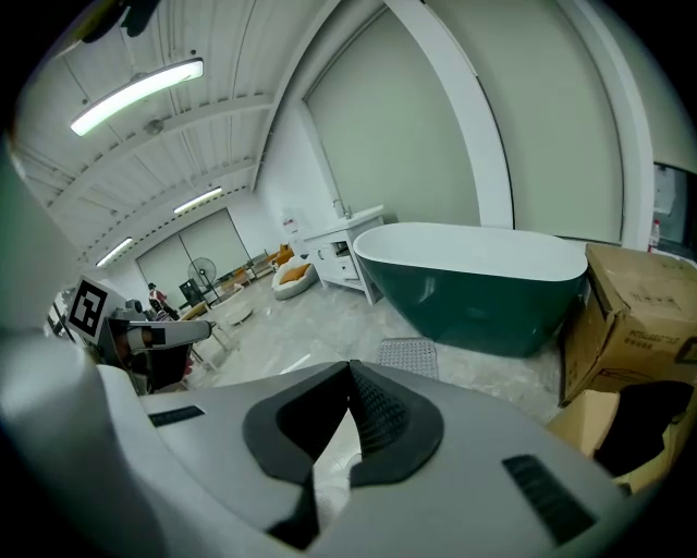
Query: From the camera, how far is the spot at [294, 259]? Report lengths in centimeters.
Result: It's 280.3 centimeters away.
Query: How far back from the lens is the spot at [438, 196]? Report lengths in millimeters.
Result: 1142 millimeters or so.
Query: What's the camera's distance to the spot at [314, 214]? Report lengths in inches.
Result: 95.5 inches or so.
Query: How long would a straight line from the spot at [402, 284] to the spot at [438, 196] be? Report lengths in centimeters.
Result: Looks like 89.3 centimeters.
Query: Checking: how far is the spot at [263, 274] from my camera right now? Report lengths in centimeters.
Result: The depth is 487.2 centimeters.
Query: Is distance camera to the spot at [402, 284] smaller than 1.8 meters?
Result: Yes.
